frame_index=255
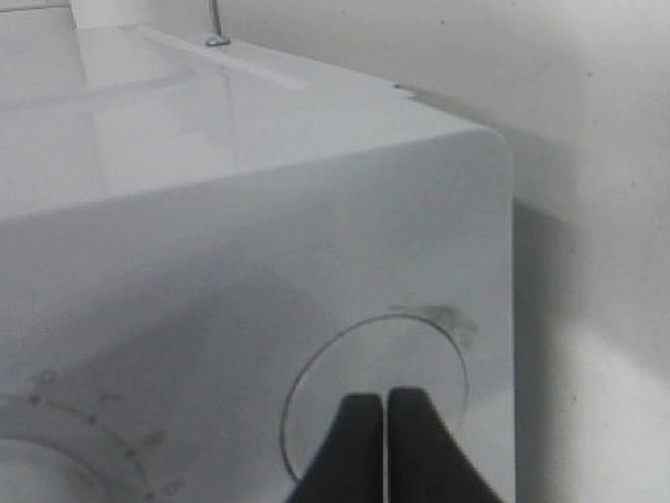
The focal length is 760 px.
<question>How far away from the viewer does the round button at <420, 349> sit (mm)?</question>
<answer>That's 129 mm.</answer>
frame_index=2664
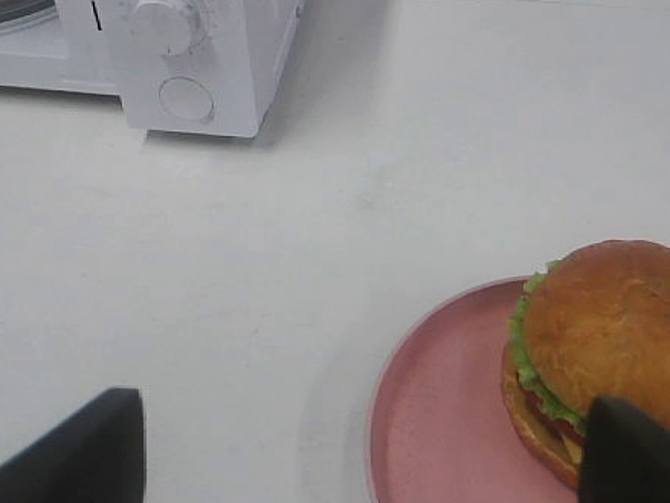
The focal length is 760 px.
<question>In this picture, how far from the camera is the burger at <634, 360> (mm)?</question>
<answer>It's about 310 mm away.</answer>
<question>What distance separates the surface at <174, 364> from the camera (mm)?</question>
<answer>It's roughly 428 mm from the lens.</answer>
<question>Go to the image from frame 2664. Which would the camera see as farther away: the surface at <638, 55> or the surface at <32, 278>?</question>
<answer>The surface at <638, 55> is more distant.</answer>
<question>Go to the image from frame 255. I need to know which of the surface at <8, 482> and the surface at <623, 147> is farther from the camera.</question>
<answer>I'd go with the surface at <623, 147>.</answer>
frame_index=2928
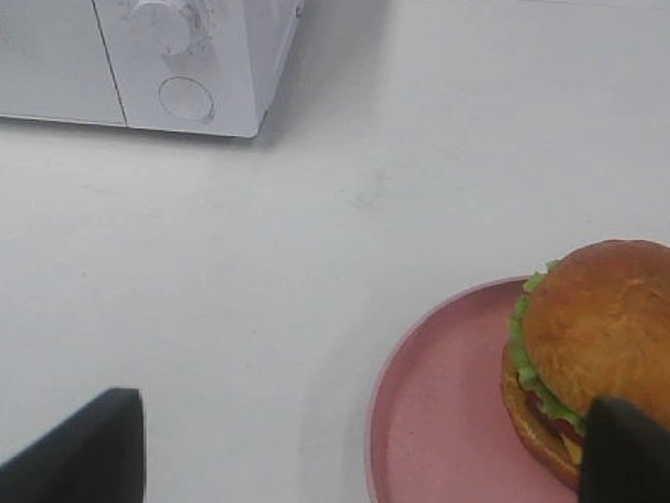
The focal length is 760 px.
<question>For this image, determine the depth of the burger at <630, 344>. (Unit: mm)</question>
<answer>The burger at <630, 344> sits about 312 mm away.</answer>
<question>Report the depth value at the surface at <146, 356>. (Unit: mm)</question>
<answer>The depth is 432 mm.</answer>
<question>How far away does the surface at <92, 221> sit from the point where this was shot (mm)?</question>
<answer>Maybe 506 mm.</answer>
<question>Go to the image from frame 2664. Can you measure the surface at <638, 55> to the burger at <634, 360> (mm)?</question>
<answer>Close to 396 mm.</answer>
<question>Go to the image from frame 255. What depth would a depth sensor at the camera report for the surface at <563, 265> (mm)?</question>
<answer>Close to 148 mm.</answer>
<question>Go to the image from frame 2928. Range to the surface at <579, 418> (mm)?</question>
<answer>It's 331 mm away.</answer>
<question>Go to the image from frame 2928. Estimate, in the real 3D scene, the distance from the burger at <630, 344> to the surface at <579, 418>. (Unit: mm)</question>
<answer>Around 42 mm, point to point.</answer>
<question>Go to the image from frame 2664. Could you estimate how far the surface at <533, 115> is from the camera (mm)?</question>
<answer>About 574 mm.</answer>
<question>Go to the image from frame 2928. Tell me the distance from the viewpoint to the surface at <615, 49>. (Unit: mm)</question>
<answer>Looks like 630 mm.</answer>
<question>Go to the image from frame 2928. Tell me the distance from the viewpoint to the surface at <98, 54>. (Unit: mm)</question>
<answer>Somewhere near 503 mm.</answer>
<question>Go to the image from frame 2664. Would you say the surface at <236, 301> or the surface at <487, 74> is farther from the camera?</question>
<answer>The surface at <487, 74>, by depth.</answer>
